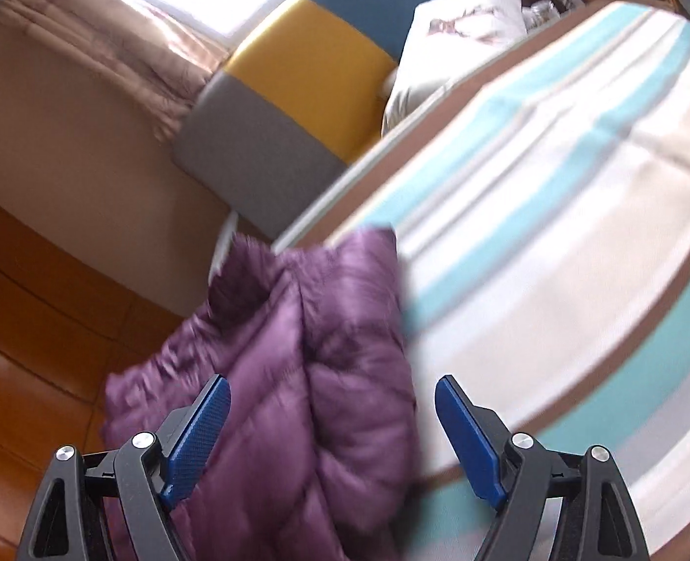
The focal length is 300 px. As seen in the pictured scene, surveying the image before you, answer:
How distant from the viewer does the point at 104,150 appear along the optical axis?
37.76 inches

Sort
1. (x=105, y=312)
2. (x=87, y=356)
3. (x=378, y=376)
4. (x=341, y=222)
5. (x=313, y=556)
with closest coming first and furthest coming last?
(x=313, y=556) < (x=378, y=376) < (x=341, y=222) < (x=87, y=356) < (x=105, y=312)

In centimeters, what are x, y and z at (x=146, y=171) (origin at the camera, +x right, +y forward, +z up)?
(-89.5, 109.4, 51.4)

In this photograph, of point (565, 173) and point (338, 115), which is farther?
point (338, 115)

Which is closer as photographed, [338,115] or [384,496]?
[384,496]

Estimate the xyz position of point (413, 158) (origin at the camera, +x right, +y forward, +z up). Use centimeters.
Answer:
(6.1, 24.4, 10.7)

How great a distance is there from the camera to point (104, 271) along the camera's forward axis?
4.392ft

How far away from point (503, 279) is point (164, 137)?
127.4 centimetres

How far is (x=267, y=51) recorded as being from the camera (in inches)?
28.89

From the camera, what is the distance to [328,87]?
2.638ft

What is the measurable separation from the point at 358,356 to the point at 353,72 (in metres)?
0.947

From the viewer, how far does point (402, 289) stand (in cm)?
17.9

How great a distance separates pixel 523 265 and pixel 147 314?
180.7 centimetres

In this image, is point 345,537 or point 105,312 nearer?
point 345,537

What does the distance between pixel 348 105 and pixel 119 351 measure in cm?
148.1

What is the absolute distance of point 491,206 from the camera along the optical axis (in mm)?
158

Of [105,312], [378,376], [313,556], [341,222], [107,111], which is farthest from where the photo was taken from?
[105,312]

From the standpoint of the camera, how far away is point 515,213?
0.472 ft

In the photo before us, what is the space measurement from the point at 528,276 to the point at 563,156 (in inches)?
3.29

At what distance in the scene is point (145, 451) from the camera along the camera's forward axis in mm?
58

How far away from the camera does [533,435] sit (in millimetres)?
86

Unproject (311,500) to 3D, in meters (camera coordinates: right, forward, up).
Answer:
(-0.012, 0.094, -0.085)

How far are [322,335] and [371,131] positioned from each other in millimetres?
892
